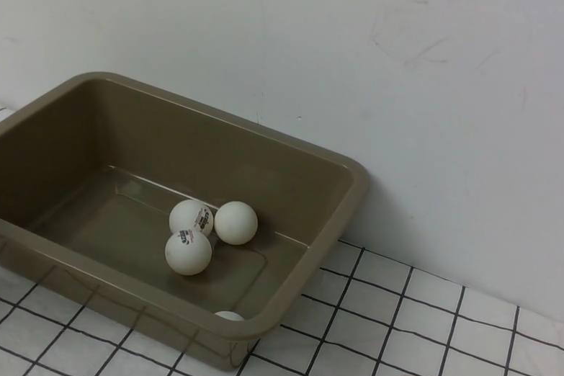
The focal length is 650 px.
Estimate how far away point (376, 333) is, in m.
0.539
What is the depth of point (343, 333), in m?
0.538
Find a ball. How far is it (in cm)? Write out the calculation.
Pixel: (188, 250)
Edges: (171, 235), (204, 268)
Apparent size = sqrt((204 - 171)^2 + (268 - 235)^2) = 47 px
True size ≈ 3.9 cm
Distance = focal length * true size / apparent size = 650 * 3.9 / 47 = 53.9 cm
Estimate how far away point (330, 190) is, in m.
0.566
